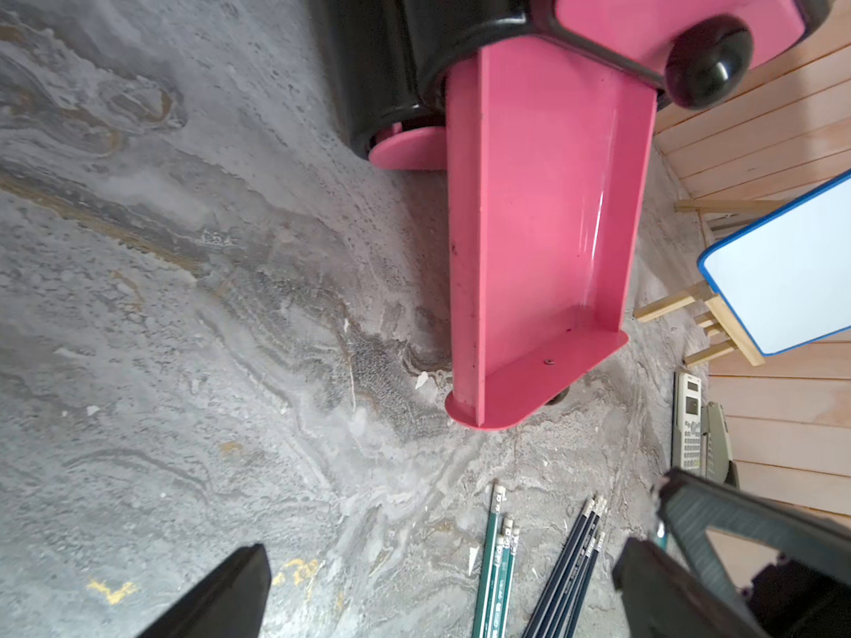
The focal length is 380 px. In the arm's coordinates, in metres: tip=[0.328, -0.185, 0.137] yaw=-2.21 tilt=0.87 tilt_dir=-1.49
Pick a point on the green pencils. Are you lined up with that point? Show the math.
Green pencils: pixel (491, 581)
Spot straight below the gripper: (279, 466)
Error right in the image ~ 0.151 m
Error up in the image ~ -0.102 m
Image right, in the arm's axes = (cos(yaw), sin(yaw)) = (cos(-2.21), sin(-2.21)) = (-0.597, -0.803)
Image up, in the arm's axes = (-sin(yaw), cos(yaw)) = (0.803, -0.597)
Move = error right * image right + error up * image up = 0.151 * (-0.597, -0.803) + (-0.102) * (0.803, -0.597) = (-0.172, -0.060) m
Goal = tip + move = (0.328, -0.185) + (-0.172, -0.060) = (0.156, -0.245) m
Length of the move = sqrt((-0.172)**2 + (-0.060)**2) = 0.182 m
Lined up (within 0.02 m)? 0.182 >= 0.02, so no
